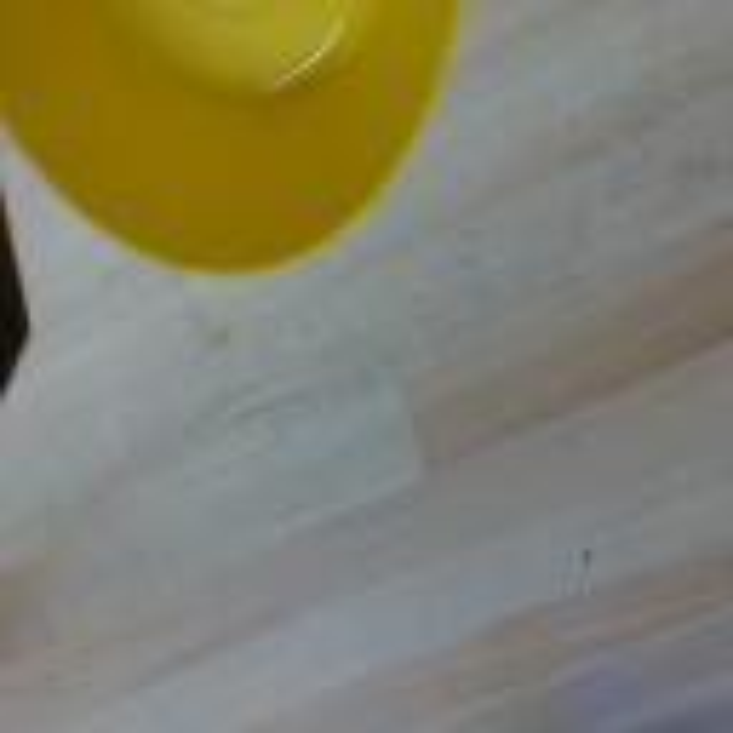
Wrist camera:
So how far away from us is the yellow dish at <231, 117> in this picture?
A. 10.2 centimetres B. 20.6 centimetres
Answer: B
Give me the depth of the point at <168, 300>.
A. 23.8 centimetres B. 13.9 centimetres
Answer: A
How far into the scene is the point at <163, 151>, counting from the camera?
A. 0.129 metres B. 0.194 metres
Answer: B
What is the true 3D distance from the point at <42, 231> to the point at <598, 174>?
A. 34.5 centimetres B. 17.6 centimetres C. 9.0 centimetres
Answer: B
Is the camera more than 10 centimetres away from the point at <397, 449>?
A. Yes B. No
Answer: A
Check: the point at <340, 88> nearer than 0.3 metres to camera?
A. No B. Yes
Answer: B
